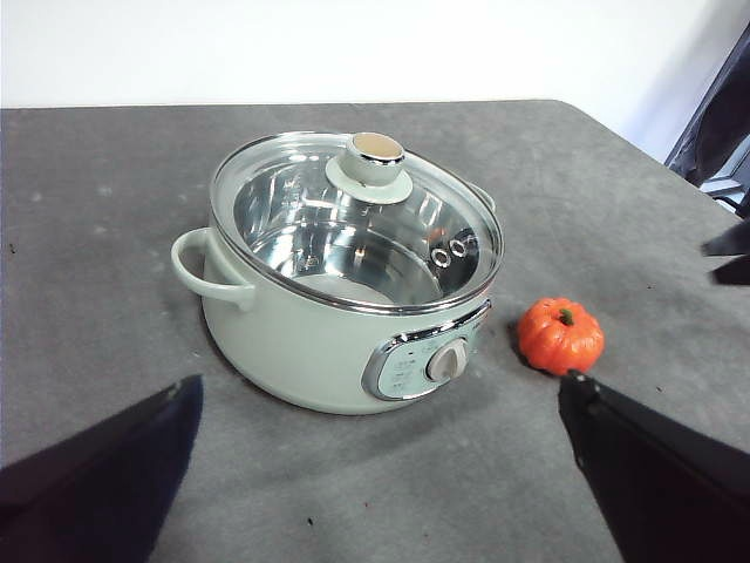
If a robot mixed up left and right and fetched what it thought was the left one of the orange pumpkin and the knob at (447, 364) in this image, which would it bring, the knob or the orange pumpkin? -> the orange pumpkin
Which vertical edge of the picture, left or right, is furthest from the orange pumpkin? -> left
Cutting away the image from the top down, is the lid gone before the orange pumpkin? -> yes
